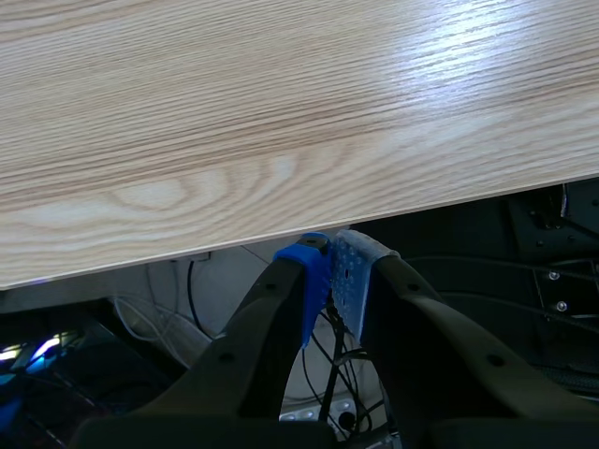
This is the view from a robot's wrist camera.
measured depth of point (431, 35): 16 centimetres
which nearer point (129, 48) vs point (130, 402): Point (129, 48)
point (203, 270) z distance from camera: 95 centimetres
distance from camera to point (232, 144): 17 centimetres
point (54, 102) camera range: 18 centimetres
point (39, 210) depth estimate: 17 centimetres
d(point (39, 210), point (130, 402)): 80 centimetres
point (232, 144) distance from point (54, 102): 9 centimetres
